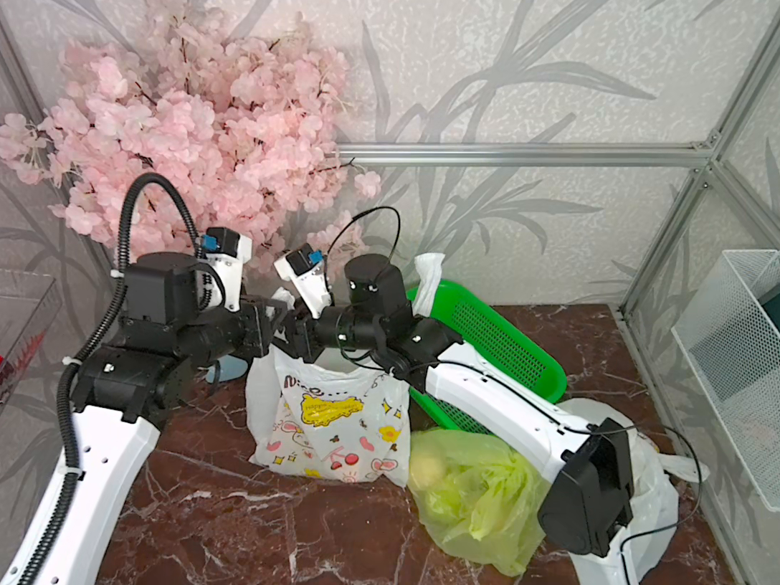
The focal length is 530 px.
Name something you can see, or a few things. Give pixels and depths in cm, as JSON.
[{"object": "white printed plastic bag", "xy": [690, 470], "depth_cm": 90.4}]
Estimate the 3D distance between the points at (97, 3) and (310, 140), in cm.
40.2
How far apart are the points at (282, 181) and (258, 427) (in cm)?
39.1
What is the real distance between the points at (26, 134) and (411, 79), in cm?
59.0
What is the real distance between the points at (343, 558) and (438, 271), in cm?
49.0
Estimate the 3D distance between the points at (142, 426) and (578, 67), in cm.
87.5
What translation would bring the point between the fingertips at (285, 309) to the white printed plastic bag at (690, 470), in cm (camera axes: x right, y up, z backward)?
66.7, -25.9, -20.9
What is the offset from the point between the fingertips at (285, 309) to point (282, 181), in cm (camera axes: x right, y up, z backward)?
-1.2, 18.8, -5.9
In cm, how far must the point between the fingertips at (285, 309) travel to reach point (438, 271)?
22.7
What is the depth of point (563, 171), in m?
1.025
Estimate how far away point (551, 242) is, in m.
1.149
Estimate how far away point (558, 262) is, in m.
1.188
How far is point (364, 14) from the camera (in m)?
0.812
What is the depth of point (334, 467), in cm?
89.0
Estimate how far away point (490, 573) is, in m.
0.843
